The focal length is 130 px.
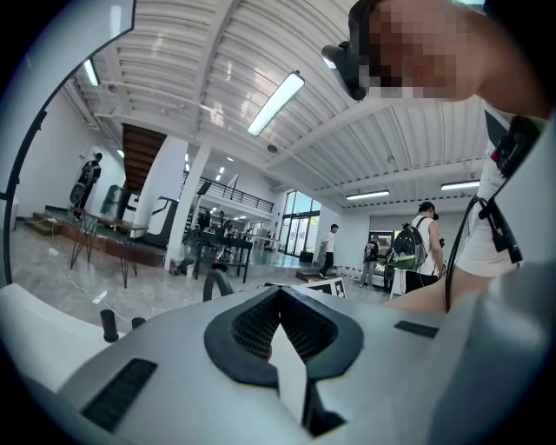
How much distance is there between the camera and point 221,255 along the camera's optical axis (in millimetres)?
2700

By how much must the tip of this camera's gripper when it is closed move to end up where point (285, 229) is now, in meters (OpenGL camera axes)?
(0.281, -0.222, -5.336)

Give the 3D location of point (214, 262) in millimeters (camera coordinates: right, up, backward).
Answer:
(-1195, -754, -2235)

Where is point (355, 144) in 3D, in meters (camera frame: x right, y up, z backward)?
(1.435, 1.448, -2.016)

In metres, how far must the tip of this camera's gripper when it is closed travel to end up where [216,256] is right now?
2.745

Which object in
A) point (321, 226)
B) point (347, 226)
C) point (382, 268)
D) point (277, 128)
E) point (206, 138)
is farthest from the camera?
point (321, 226)

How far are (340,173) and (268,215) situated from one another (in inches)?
135.38

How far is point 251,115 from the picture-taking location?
1.870m

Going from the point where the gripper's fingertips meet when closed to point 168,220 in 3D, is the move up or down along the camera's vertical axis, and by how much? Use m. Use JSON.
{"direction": "up", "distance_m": 0.099}

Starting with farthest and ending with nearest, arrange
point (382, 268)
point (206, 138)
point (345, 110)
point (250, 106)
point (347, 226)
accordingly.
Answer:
1. point (347, 226)
2. point (382, 268)
3. point (206, 138)
4. point (250, 106)
5. point (345, 110)

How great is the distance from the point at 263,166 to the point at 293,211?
8.800 ft

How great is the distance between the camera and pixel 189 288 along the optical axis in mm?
1652

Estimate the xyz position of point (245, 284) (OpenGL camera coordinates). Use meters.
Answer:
(-0.656, -1.238, -2.416)

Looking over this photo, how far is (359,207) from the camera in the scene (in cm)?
462.9

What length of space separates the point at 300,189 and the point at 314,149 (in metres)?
1.549

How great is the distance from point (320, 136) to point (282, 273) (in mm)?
3325

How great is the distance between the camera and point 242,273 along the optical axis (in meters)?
2.964

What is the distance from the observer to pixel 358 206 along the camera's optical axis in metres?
4.659

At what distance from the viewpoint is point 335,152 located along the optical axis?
7.786 ft

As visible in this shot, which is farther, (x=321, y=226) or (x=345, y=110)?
(x=321, y=226)

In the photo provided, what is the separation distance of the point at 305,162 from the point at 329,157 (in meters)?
0.600

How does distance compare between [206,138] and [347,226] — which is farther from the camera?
[347,226]

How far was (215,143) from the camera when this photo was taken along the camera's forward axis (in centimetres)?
248.2

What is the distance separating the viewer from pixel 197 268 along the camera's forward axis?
6.889 feet

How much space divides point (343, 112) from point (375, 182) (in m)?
2.021

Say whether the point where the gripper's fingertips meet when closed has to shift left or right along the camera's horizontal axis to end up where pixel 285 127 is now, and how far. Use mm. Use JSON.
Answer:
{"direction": "right", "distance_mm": 116}
